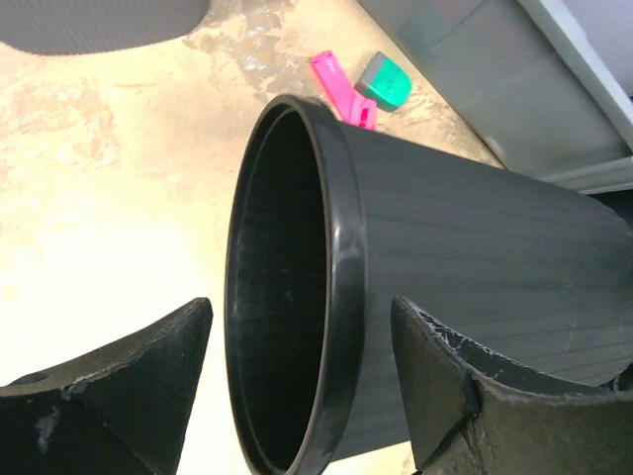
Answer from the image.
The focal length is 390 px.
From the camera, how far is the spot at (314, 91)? It's about 39.5 cm away.
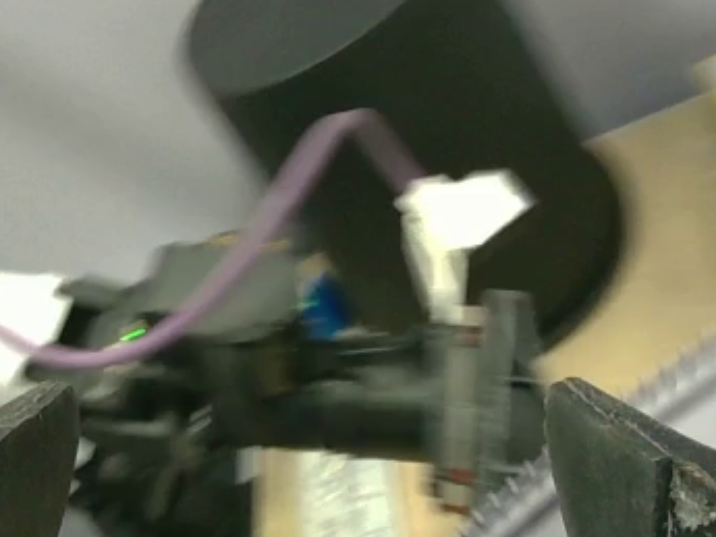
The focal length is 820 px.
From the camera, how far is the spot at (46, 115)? It's about 68.5 cm away.
